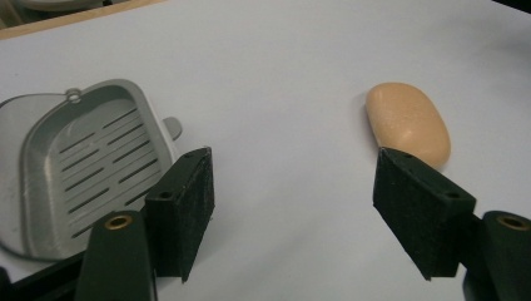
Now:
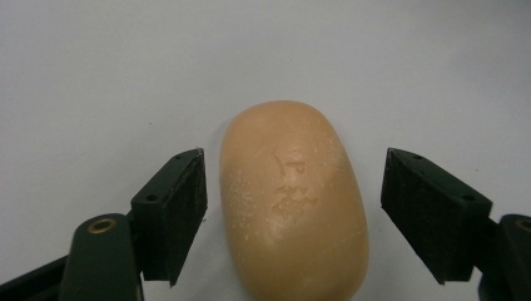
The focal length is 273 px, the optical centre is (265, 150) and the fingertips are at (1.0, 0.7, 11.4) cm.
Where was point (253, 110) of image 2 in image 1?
[380, 84]
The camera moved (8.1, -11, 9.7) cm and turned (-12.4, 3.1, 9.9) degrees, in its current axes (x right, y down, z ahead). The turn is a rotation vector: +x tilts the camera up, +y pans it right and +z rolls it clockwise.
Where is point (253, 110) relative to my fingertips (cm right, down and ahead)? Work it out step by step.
In image 1: (380, 84)
Lens distortion: small
Corrected for the turn = (380, 84) rotated by (12.4, -3.1, -9.9) degrees = (353, 0)
Parallax in y = 0 - 110 = -110 px
Pixels from centre = 0 - 150 = -150 px
Depth = (focal length * move down - pixels from centre * move ahead) / parallax = (273 * (-11) - (-150) * 9.7) / (-110) = (-3003 - (-1455)) / (-110) = -1548 / (-110) = 14.1 cm
Right of the camera = (x - centre x) * depth / focal length = (253 - 265) * 14.1 / 273 = -0.6 cm
Down from the camera = (y - centre y) * depth / focal length = (110 - 150) * 14.1 / 273 = -2.1 cm
From the fingertips = (right, down, depth) - fingertips = (-0.6, -2.1, 14.1) - (1.0, 0.7, 11.4) = (-1.6, -2.8, 2.7) cm
Between the fingers? no
